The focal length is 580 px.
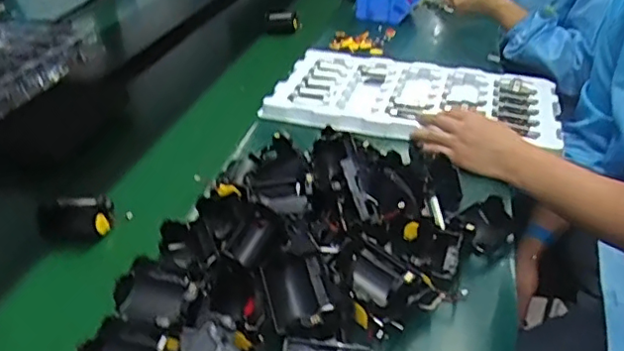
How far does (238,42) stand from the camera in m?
1.614

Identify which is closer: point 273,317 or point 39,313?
point 273,317

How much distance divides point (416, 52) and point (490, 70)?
42.4cm

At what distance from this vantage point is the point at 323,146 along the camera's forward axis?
2.283 feet

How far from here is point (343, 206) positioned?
2.111 ft

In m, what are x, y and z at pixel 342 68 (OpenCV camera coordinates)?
(0.054, -0.189, 1.027)

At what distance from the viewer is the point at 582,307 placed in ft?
2.689

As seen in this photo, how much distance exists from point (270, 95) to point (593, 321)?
56.2 centimetres

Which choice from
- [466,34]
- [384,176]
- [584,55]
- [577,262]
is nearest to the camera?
[384,176]

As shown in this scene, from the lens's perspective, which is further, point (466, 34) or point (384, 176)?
point (466, 34)

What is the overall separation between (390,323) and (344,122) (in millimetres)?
399

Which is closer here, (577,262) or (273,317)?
(273,317)

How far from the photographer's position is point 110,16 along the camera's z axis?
1.543 meters

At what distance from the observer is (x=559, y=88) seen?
99.2 cm

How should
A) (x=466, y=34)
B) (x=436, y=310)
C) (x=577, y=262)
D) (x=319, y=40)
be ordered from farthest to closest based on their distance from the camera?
(x=319, y=40) → (x=466, y=34) → (x=577, y=262) → (x=436, y=310)

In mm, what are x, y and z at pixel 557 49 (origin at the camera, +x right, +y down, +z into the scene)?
(417, -215, 985)

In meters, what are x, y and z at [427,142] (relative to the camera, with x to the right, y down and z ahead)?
(0.157, -0.045, 0.790)

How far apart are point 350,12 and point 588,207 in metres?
0.854

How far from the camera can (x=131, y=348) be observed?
1.571ft

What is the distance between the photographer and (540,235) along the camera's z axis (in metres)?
0.891

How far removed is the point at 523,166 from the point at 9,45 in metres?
0.901

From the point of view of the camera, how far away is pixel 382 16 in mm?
1318

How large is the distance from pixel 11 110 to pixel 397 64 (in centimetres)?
63.2
